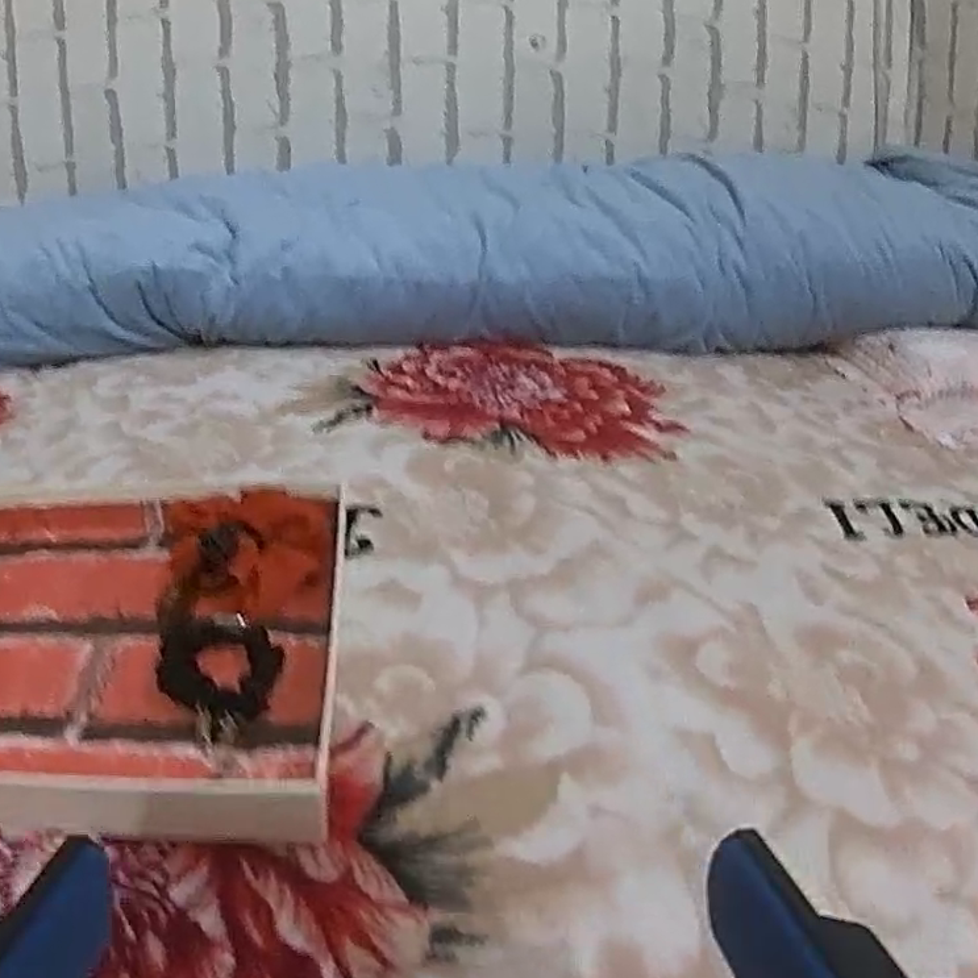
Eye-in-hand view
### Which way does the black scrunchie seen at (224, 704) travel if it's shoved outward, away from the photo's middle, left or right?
left

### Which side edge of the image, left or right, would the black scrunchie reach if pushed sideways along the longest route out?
right

